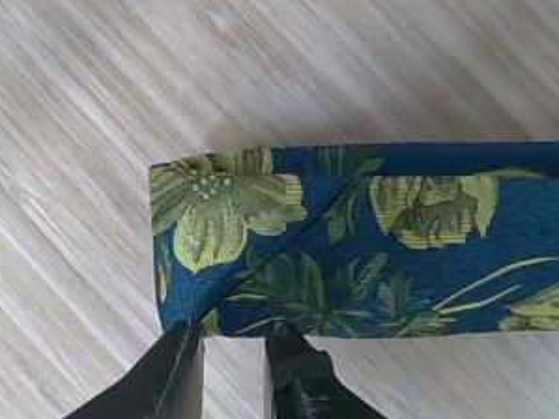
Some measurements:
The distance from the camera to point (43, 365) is 0.208 m.
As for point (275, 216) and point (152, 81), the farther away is point (152, 81).
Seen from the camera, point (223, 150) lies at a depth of 0.182 m.
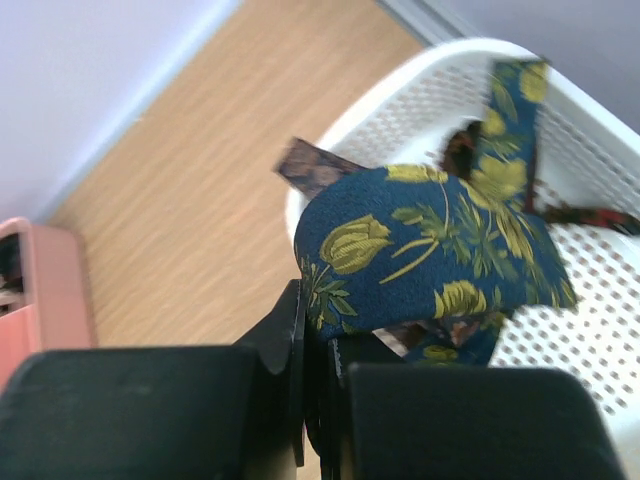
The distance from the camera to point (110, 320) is 0.531 m.
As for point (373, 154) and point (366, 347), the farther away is point (373, 154).
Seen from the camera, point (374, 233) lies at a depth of 0.103 m.
